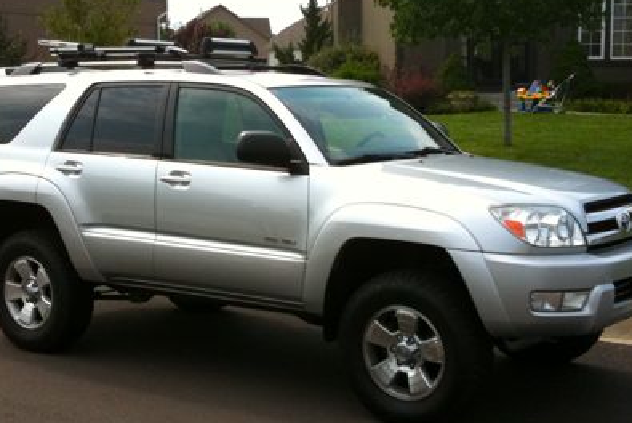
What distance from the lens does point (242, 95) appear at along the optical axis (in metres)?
6.68

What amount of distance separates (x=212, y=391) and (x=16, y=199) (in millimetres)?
1969

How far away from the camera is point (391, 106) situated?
736 centimetres

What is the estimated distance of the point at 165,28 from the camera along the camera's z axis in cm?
4277

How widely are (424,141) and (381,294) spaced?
5.24ft

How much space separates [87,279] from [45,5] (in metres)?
32.4

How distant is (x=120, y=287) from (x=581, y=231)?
3023 mm

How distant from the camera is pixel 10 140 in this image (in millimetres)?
7532

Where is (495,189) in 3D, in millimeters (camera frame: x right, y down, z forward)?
(950, -115, 5794)

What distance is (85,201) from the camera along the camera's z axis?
702 centimetres

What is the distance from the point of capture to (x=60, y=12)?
89.6ft

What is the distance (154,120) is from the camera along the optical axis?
6.95 m

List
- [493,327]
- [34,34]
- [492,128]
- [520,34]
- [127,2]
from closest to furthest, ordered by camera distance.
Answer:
[493,327]
[520,34]
[492,128]
[127,2]
[34,34]

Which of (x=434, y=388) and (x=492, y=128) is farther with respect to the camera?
(x=492, y=128)

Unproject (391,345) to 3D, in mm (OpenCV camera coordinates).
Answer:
(404, 719, 5857)

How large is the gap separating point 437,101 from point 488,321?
19069 millimetres

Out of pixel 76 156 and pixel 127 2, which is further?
pixel 127 2

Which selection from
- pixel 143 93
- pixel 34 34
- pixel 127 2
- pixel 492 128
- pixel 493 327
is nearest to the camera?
pixel 493 327

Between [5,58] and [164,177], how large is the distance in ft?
91.5

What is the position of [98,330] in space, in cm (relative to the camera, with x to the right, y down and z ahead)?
(-163, 89, 813)

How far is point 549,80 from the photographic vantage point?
27.1 metres

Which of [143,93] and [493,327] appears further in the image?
[143,93]

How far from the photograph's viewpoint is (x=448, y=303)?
18.5 ft
